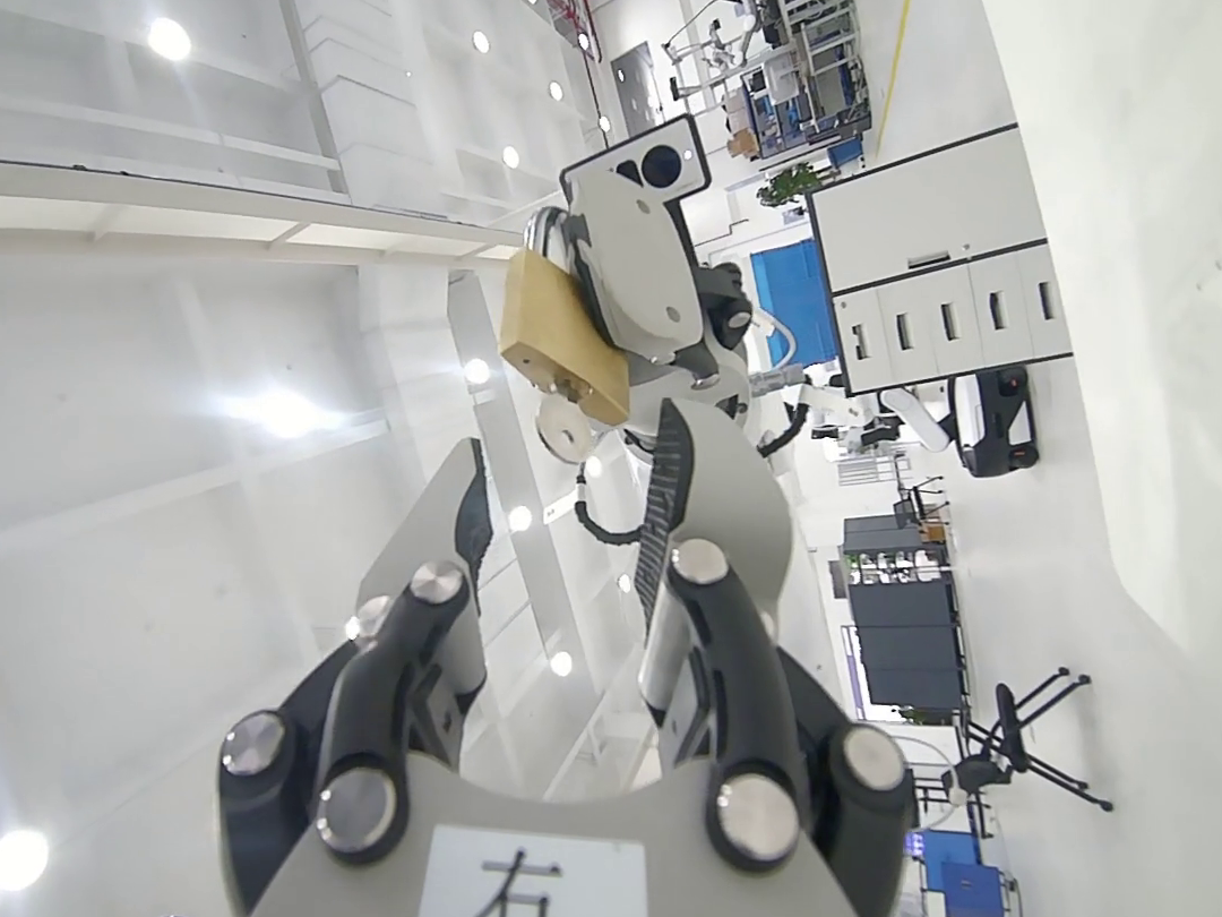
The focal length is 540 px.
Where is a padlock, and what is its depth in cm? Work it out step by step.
Location: (560, 335)
Edges: (507, 273), (609, 424)
Size in pixels = sqrt((609 - 507)**2 + (424 - 273)**2) = 182 px
True size ~ 4.8 cm
Depth = focal length * true size / size in pixels = 540 * 4.8 / 182 = 14.2 cm
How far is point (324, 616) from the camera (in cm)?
368.9
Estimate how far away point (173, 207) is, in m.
2.789
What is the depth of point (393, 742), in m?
0.066
